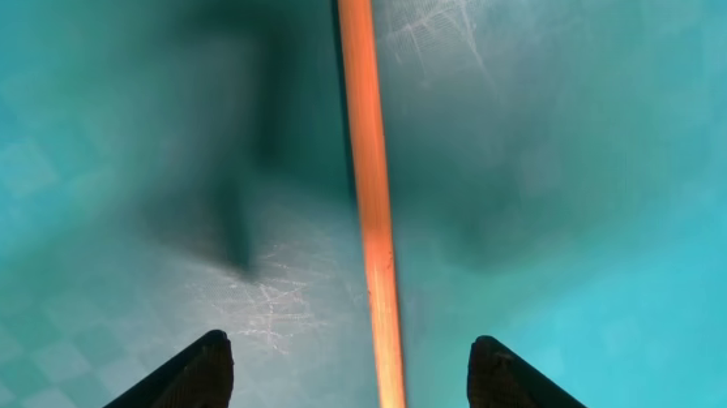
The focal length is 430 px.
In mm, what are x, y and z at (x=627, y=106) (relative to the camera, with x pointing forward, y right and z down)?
(106, 65, -24)

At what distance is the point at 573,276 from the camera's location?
0.12 metres

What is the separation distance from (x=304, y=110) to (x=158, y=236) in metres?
0.05

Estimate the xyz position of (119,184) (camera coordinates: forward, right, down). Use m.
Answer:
(0.101, -0.059, -0.005)

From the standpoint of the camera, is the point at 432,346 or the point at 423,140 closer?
the point at 423,140

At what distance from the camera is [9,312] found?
0.11m

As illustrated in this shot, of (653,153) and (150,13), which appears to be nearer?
(150,13)

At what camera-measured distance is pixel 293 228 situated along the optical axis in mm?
109

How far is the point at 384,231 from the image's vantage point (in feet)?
0.36

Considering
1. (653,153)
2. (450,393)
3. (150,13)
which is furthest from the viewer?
(450,393)

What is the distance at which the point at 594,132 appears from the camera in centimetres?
10.8

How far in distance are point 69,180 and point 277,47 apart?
0.06 m

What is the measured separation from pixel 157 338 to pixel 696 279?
0.16 meters

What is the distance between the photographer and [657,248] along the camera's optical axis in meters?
0.12

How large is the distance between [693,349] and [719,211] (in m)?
0.05

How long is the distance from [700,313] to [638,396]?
1.34 inches

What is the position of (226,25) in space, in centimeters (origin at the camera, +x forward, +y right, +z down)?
(9.1, -3.0, -3.9)

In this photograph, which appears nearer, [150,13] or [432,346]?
[150,13]

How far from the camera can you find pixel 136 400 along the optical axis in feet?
0.20

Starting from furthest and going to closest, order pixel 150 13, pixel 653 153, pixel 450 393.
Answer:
pixel 450 393 > pixel 653 153 > pixel 150 13

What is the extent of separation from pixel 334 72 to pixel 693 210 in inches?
4.14

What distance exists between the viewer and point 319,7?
9.2 centimetres

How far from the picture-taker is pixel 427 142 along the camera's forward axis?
10.4 centimetres
